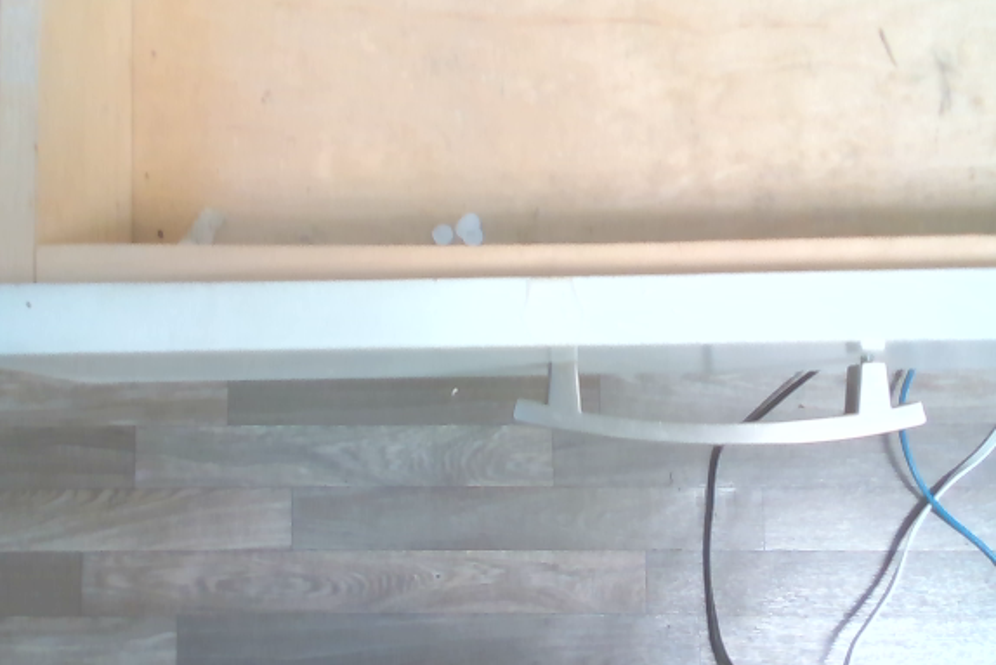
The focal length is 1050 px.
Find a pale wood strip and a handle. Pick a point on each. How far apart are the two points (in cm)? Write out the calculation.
Pale wood strip: at (122, 582), depth: about 112.6 cm
Handle: at (870, 414), depth: about 35.2 cm
Difference in the image plane: about 52.7 cm
Depth difference = 112.6 - 35.2 = 77.4 cm
Straight-line distance = sqrt(difference in the image plane^2 + depth difference^2) = sqrt(52.7^2 + 77.4^2) = 93.6 cm
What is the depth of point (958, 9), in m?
0.425
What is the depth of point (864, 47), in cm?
42.4
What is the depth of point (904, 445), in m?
1.110
